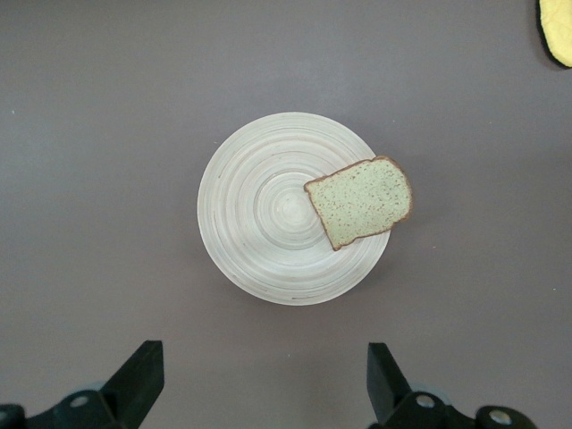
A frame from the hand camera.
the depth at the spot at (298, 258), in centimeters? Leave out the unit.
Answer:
57
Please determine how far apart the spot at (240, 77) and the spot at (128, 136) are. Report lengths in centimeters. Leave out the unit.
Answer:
21
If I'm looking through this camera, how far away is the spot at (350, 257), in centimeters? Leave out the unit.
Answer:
55
